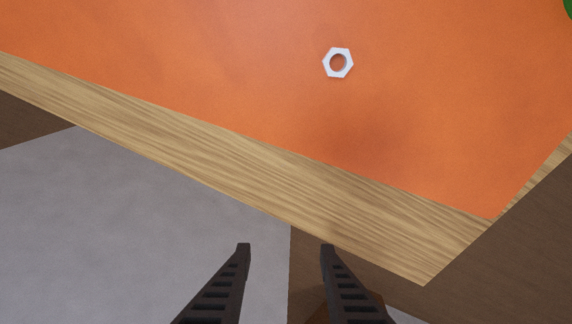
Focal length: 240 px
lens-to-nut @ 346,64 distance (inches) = 7.0
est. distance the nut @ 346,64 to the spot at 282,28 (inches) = 2.1
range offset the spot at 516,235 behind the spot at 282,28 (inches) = 38.5
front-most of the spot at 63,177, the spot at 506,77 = spot at 506,77
